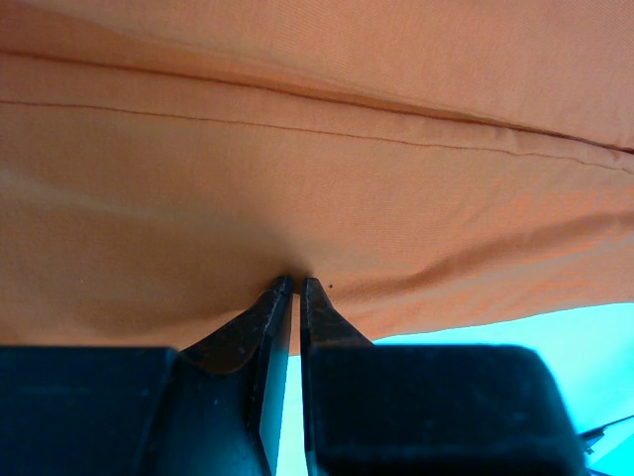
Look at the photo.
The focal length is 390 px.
[request] Tell me the distance from the viewpoint to point 561,54. In cm, please.
[reply] 12.3 centimetres
[request] Tell me the distance from the viewpoint to point 141,225. In cm, please.
[reply] 11.2 centimetres
[request] Tell me the distance from the viewpoint to point 607,172. In cm, please.
[reply] 17.2 centimetres
[request] Tell me the distance from the viewpoint to point 51,99. In cm, please.
[reply] 8.6 centimetres
[request] Tell me the distance from the viewpoint to point 632,311. In cm, please.
[reply] 29.5 centimetres
[request] Tell me the distance from the viewpoint to point 290,117. In cm, please.
[reply] 10.8 centimetres
